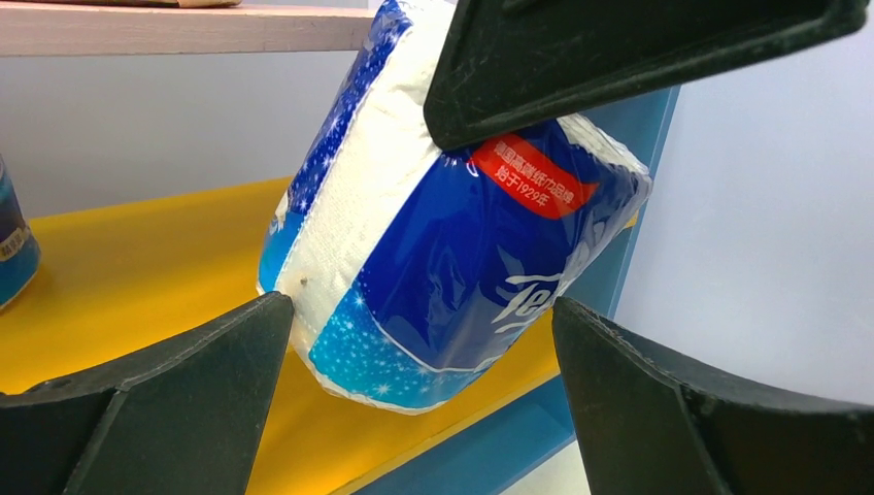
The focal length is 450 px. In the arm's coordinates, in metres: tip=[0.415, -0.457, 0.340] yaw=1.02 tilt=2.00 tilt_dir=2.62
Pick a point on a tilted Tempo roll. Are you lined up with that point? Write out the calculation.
Tilted Tempo roll: at (442, 237)
Going straight down, the gripper lands at: (419, 303)
Offset right in the image ≈ 0.006 m
Offset up in the image ≈ -0.017 m, ignoring height (the point only appears above the landing spot because of the viewpoint)
Image right, in the arm's axes = (cos(yaw), sin(yaw)) = (cos(1.02), sin(1.02)) = (0.523, 0.852)
Image up, in the arm's axes = (-sin(yaw), cos(yaw)) = (-0.852, 0.523)
Move = offset right × image right + offset up × image up = 0.006 × (0.523, 0.852) + (-0.017) × (-0.852, 0.523) = (0.018, -0.004) m
New position = tip + move = (0.415, -0.457) + (0.018, -0.004) = (0.433, -0.461) m
Length of the move = √(0.018² + (-0.004)²) = 0.018 m
Lined up (within 0.02 m)? 0.018 < 0.02, so yes
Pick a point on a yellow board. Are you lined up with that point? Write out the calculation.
Yellow board: at (135, 267)
Going straight down, the gripper lands at: (419, 303)
Offset right in the image ≈ -0.159 m
Offset up in the image ≈ 0.087 m
Image right, in the arm's axes = (cos(yaw), sin(yaw)) = (cos(1.02), sin(1.02)) = (0.523, 0.852)
Image up, in the arm's axes = (-sin(yaw), cos(yaw)) = (-0.852, 0.523)
Move = offset right × image right + offset up × image up = -0.159 × (0.523, 0.852) + 0.087 × (-0.852, 0.523) = (-0.157, -0.090) m
New position = tip + move = (0.415, -0.457) + (-0.157, -0.090) = (0.258, -0.547) m
Length of the move = √((-0.157)² + (-0.090)²) = 0.181 m
Lined up (within 0.02 m)? 0.181 ≥ 0.02, so no
